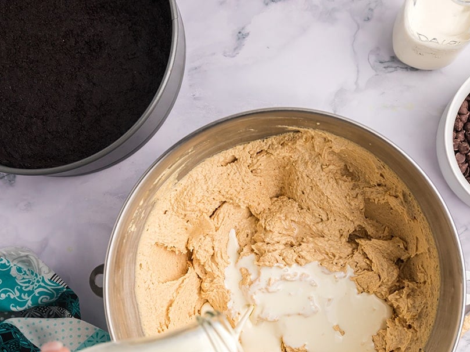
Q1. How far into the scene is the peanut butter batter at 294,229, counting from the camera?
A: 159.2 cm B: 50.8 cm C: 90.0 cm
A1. B

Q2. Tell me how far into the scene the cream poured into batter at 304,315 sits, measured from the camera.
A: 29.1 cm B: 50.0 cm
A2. B

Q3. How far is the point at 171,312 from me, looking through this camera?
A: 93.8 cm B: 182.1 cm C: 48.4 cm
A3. C

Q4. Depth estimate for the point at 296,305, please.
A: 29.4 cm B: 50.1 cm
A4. B

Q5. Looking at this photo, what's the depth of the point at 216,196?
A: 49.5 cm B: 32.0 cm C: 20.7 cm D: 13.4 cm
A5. A

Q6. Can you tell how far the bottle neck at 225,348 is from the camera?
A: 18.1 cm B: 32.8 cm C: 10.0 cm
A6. B

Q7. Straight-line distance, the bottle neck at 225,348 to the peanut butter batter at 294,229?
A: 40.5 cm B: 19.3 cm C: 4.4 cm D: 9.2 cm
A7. B

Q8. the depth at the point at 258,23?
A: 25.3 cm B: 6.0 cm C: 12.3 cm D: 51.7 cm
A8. D

